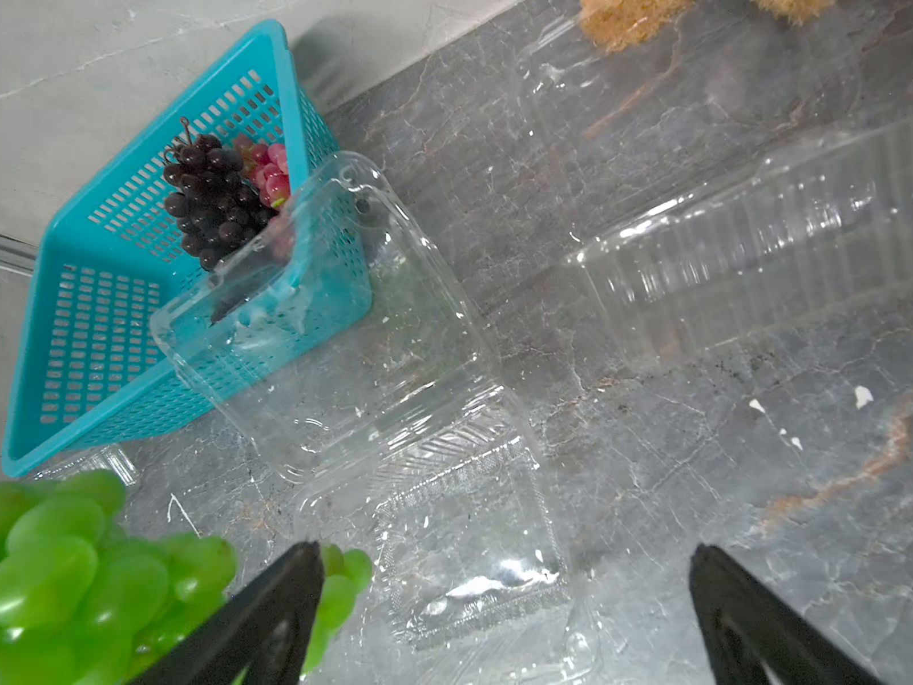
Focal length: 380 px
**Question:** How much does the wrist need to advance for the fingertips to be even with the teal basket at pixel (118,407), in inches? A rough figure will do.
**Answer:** Roughly 6 inches.

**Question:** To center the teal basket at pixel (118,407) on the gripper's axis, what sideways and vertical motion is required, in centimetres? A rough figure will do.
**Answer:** It's 28 centimetres to the left and 7 centimetres down in the gripper's frame.

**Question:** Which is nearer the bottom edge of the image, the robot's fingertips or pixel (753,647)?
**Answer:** Pixel (753,647) is nearer the bottom of the image than the robot's fingertips.

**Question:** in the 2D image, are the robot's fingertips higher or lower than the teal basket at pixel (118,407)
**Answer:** The robot's fingertips are lower in the 2D image.

